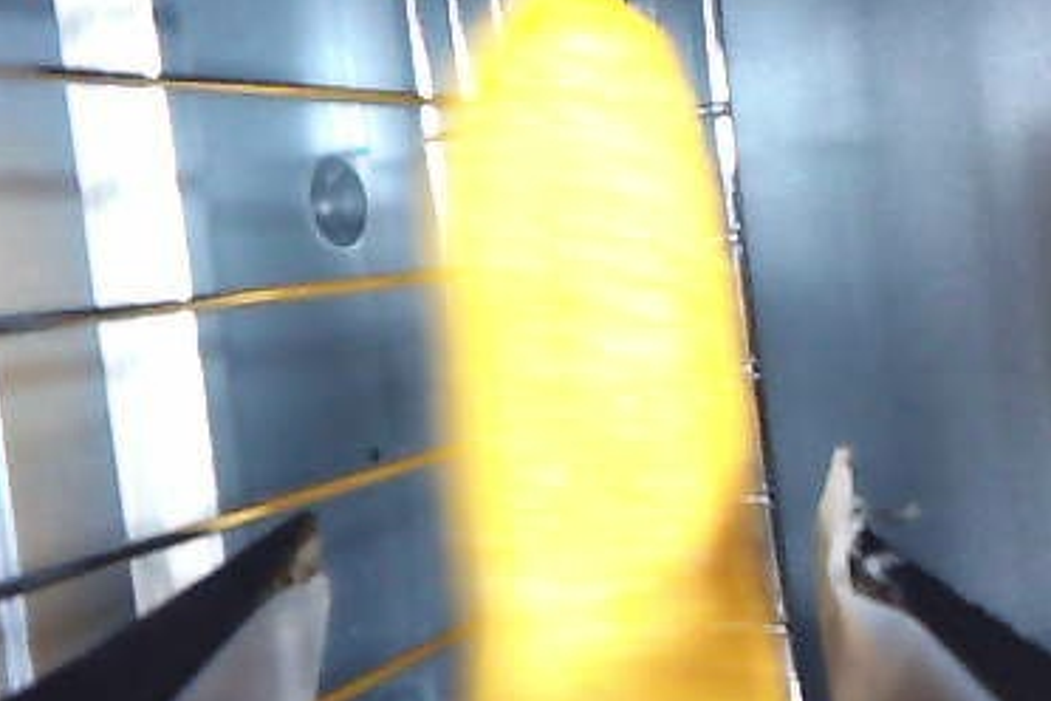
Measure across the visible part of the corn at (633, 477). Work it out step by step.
True size ≈ 4.2 cm
Opposite edges: (450, 480), (755, 476)
Apparent size = √((755 - 450)² + (480 - 476)²) = 305 px
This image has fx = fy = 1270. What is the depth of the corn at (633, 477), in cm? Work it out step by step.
Distance = focal length × true size / apparent size = 1270 × 4.2 / 305 = 17.5 cm
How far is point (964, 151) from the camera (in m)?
0.33
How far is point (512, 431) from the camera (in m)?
0.17
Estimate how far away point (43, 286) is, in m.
0.20
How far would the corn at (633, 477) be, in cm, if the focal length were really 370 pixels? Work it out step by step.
Distance = focal length × true size / apparent size = 370 × 4.2 / 305 = 5.1 cm
